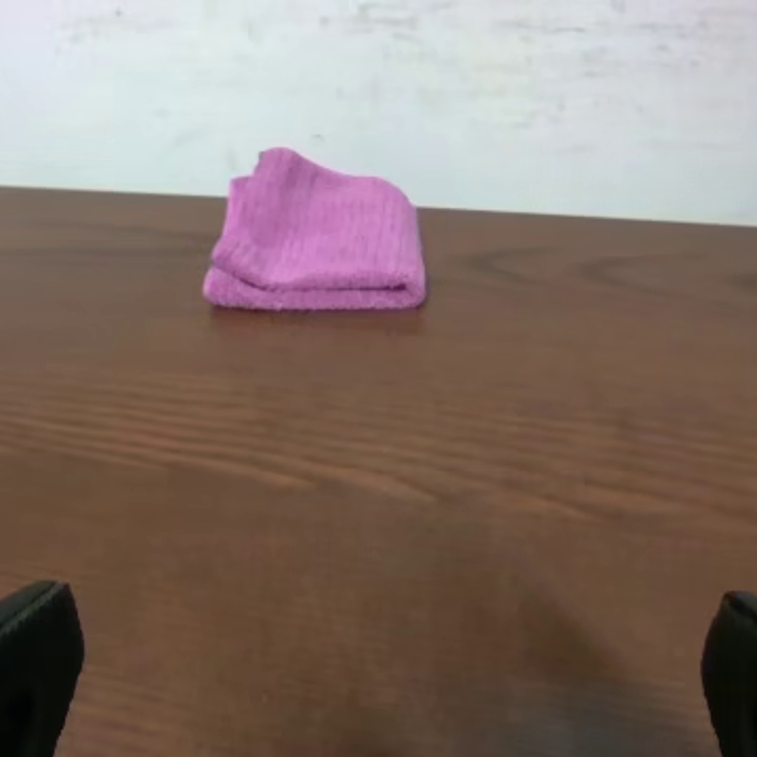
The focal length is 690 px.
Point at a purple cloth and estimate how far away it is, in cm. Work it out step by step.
Pixel: (320, 240)
Edges: (223, 227), (417, 234)
Size in pixels = √((417 - 223)² + (234 - 227)²) = 194 px
Real size ≈ 13.6 cm
Distance from the camera = focal length · real size / size in pixels = 690 · 13.6 / 194 = 48.4 cm
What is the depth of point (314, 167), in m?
0.519
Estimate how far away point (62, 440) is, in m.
0.367
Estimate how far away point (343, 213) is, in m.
0.499
